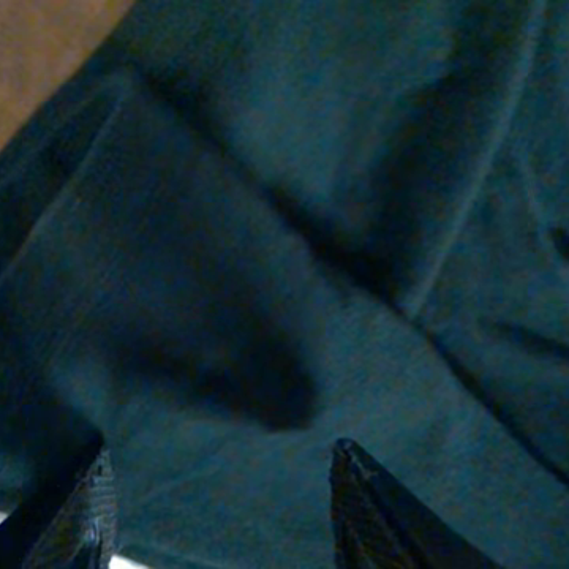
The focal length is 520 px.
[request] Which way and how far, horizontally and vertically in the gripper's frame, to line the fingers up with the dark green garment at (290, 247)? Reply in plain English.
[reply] It's 15 millimetres right and 29 millimetres up in the gripper's frame.
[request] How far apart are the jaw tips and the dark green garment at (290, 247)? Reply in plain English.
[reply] Something like 49 millimetres.
